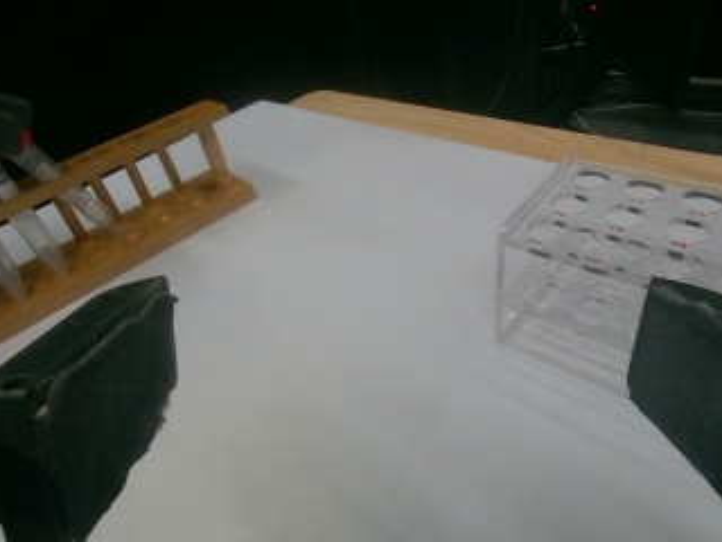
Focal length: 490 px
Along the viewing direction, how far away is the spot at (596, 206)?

23 cm.

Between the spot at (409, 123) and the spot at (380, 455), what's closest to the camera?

The spot at (380, 455).

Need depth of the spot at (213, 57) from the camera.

128 cm.

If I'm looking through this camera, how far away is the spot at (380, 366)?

27 cm.

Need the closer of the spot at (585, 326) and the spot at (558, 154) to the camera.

The spot at (585, 326).

